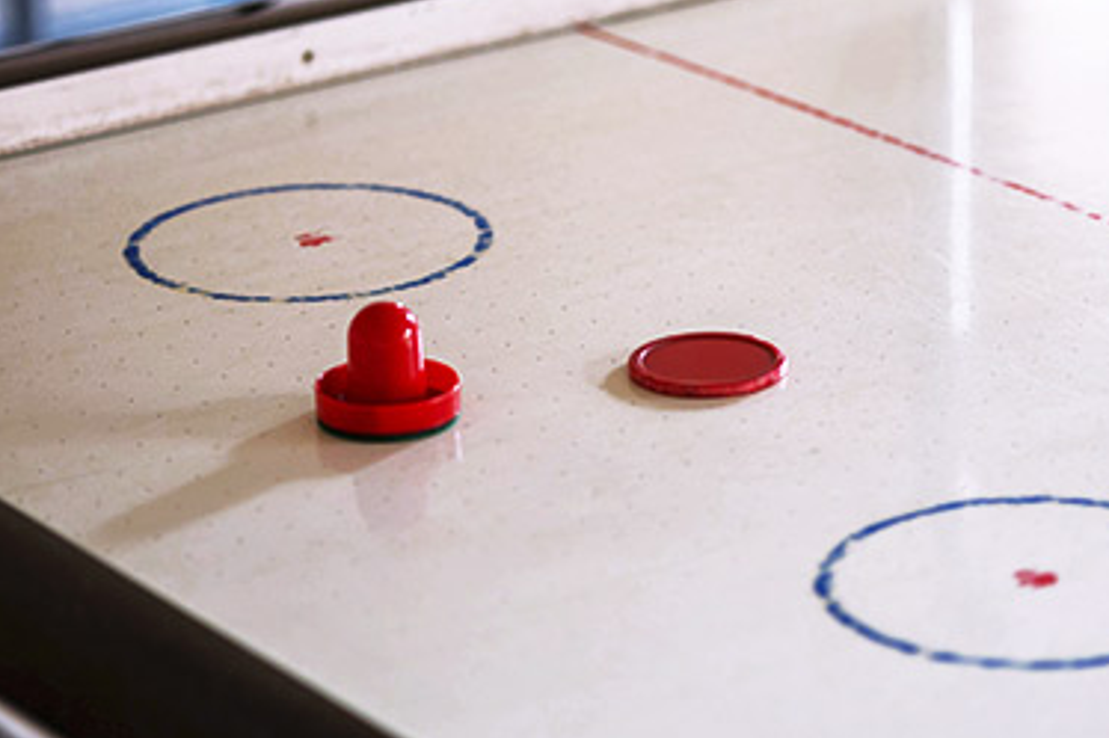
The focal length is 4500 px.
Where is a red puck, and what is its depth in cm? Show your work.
Pixel: (707, 366)
Endpoints: (627, 366), (787, 366)
Size in pixels = 787 - 627 = 160 px
Real size ≈ 8.0 cm
Depth = focal length × real size / size in pixels = 4500 × 8.0 / 160 = 225.0 cm
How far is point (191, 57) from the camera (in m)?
2.629
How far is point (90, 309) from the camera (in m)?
2.347
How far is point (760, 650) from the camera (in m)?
1.998
